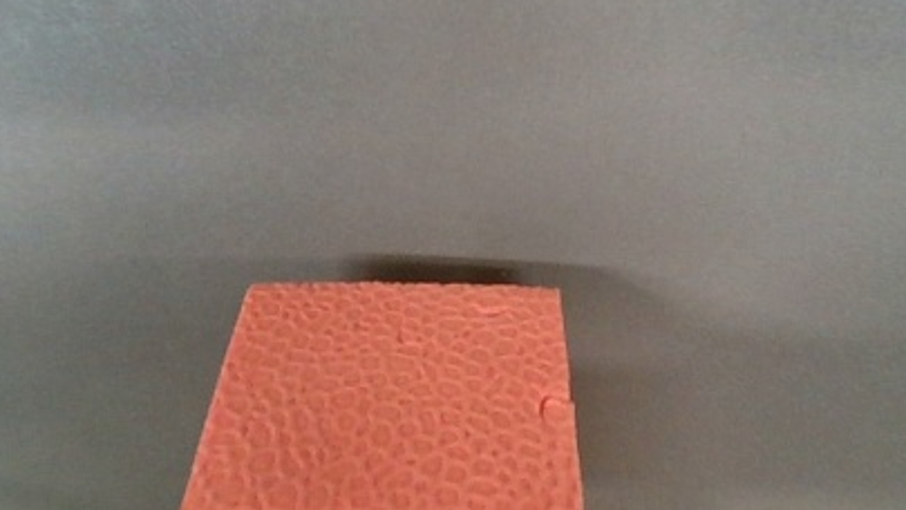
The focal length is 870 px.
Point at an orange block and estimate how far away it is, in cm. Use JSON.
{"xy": [383, 506], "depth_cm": 12.5}
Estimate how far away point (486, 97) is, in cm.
17.5
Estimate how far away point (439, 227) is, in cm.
18.5
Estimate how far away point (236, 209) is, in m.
0.191
